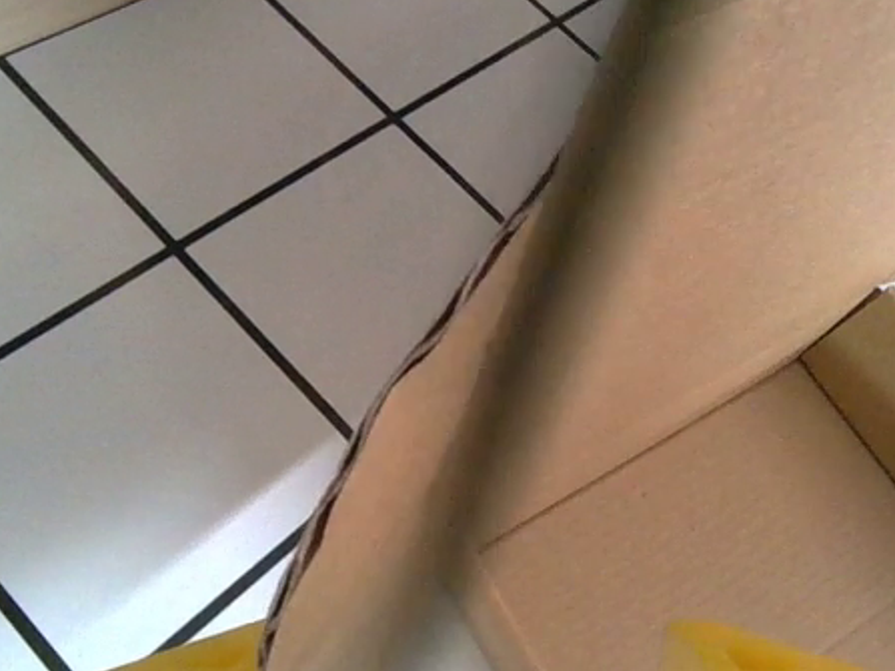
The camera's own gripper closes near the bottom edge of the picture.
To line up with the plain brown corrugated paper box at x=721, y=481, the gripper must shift right.
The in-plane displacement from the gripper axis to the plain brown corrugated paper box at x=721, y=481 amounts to 3.2 inches to the right and 3.2 inches down.
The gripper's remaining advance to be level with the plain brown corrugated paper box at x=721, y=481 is 6.1 inches.
